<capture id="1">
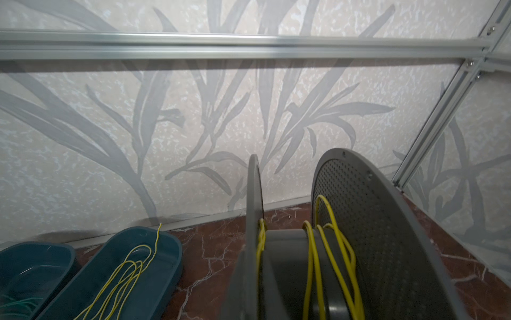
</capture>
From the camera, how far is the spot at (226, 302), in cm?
By my estimate, the spot at (226, 302) is 6.3 centimetres from the camera.
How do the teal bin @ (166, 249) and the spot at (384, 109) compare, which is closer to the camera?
The nearer to the camera, of the teal bin @ (166, 249) and the spot at (384, 109), is the teal bin @ (166, 249).
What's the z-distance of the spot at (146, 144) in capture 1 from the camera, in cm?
The spot at (146, 144) in capture 1 is at a depth of 36.8 centimetres.
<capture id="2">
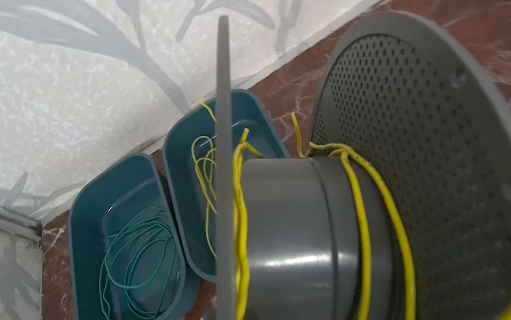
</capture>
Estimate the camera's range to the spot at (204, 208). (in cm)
Relative to the camera, the spot at (204, 208) sits at a depth of 46.1 centimetres.
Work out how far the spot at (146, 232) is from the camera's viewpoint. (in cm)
The spot at (146, 232) lies at roughly 48.6 centimetres from the camera.
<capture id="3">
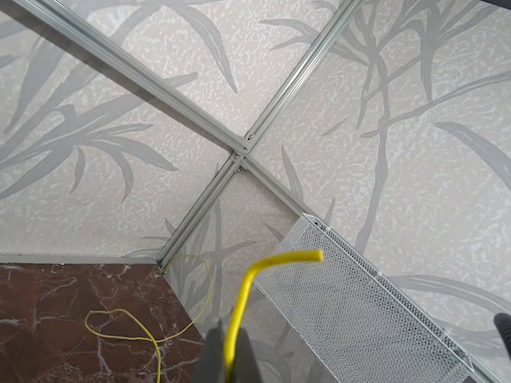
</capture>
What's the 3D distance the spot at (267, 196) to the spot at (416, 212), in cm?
A string stretched from the spot at (267, 196) to the spot at (416, 212) would measure 33.6 centimetres.
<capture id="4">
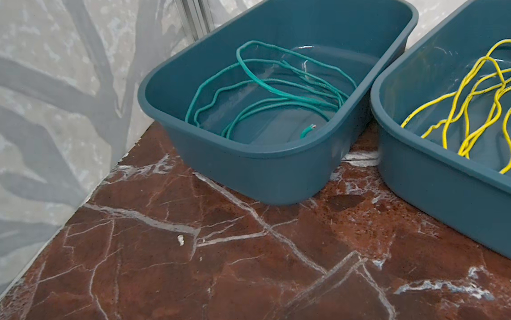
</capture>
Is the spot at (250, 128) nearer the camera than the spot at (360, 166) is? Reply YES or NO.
NO
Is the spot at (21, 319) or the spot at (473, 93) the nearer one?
From the camera's viewpoint, the closer of the spot at (21, 319) and the spot at (473, 93) is the spot at (21, 319).
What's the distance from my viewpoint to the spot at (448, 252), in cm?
Along the camera's viewing axis, the spot at (448, 252) is 17.2 centimetres out.
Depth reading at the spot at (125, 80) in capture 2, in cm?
Along the camera's viewing axis, the spot at (125, 80) in capture 2 is 48.5 centimetres out.
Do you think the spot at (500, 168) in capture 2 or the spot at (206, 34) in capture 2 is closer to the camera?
Between the spot at (206, 34) in capture 2 and the spot at (500, 168) in capture 2, the nearer to the camera turns out to be the spot at (500, 168) in capture 2.
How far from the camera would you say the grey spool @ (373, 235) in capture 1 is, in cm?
The picture puts the grey spool @ (373, 235) in capture 1 at a depth of 9.2 centimetres.
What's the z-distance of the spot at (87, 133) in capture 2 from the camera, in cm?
In camera coordinates, the spot at (87, 133) in capture 2 has a depth of 52.1 centimetres.
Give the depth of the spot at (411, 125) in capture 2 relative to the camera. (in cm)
The distance from the camera to the spot at (411, 125) in capture 2 is 11.3 centimetres.
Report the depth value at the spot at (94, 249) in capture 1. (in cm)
The spot at (94, 249) in capture 1 lies at roughly 42.0 centimetres from the camera.
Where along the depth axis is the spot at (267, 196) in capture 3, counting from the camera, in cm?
The spot at (267, 196) in capture 3 lies at roughly 82.3 centimetres from the camera.
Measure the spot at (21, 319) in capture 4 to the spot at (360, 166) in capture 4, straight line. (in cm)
Taking depth into account, the spot at (21, 319) in capture 4 and the spot at (360, 166) in capture 4 are 24.7 centimetres apart.
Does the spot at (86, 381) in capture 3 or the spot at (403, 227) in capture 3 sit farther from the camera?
As for the spot at (86, 381) in capture 3 and the spot at (403, 227) in capture 3, the farther away is the spot at (403, 227) in capture 3.
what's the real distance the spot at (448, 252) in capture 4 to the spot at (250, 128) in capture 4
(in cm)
The straight-line distance between the spot at (448, 252) in capture 4 and the spot at (250, 128) in capture 4 is 19.2 centimetres.
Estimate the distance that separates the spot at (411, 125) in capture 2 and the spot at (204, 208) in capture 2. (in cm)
The actual distance between the spot at (411, 125) in capture 2 and the spot at (204, 208) in capture 2 is close to 38.0 centimetres.
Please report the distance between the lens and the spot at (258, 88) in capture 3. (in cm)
The spot at (258, 88) in capture 3 lies at roughly 76.9 centimetres from the camera.
